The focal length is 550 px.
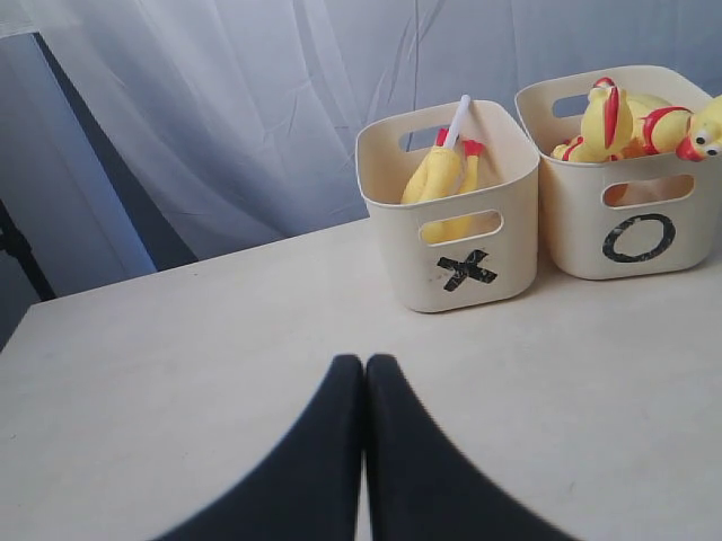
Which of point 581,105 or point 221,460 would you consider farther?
point 581,105

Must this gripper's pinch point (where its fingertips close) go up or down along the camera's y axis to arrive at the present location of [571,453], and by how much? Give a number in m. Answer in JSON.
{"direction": "down", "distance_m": 0.128}

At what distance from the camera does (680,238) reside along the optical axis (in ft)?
1.77

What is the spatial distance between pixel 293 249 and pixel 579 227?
0.38 metres

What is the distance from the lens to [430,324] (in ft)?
1.92

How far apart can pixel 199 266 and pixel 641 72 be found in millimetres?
622

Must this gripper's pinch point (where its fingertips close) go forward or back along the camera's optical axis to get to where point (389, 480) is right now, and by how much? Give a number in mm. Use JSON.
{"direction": "back", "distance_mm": 47}

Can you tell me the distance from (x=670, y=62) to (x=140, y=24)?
0.81 metres

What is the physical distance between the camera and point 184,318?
689 millimetres

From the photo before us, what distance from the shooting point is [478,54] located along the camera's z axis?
83.4 centimetres

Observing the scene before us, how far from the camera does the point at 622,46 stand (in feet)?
2.81

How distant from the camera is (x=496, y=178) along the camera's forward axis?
698 mm

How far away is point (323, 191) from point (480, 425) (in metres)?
0.57

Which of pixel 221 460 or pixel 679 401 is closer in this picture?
pixel 679 401

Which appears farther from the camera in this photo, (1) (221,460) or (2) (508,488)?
(1) (221,460)

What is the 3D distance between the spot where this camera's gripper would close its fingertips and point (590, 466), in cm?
36.7

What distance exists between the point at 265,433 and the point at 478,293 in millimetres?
251

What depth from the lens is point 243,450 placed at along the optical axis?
49.8cm

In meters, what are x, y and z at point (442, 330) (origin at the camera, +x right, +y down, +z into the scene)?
(0.086, 0.088, 0.572)

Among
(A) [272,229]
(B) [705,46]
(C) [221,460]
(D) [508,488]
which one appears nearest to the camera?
(D) [508,488]

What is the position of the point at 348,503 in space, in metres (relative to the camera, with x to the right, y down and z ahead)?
(-0.001, 0.031, 0.067)

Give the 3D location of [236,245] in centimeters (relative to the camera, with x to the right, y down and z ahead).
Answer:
(-24.6, 0.0, 111.0)

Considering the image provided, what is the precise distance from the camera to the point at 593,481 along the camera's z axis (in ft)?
1.33

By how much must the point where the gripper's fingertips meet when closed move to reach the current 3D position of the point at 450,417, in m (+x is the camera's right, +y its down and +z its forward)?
(0.077, 0.117, 0.360)

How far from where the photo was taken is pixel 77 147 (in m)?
0.99

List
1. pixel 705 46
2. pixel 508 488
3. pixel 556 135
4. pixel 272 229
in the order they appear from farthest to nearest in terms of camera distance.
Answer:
pixel 272 229
pixel 705 46
pixel 556 135
pixel 508 488

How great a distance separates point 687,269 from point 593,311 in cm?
11.2
